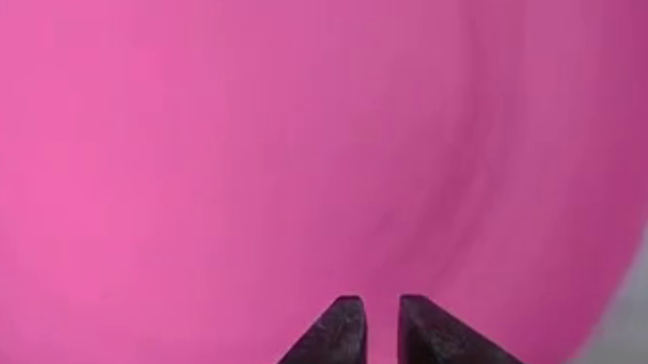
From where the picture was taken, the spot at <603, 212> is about 122 millimeters away.
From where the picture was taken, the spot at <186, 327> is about 145 millimeters away.
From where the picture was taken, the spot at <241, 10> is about 142 millimeters away.
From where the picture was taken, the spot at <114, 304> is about 148 millimeters away.
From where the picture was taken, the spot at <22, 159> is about 153 millimeters away.
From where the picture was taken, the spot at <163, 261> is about 146 millimeters away.
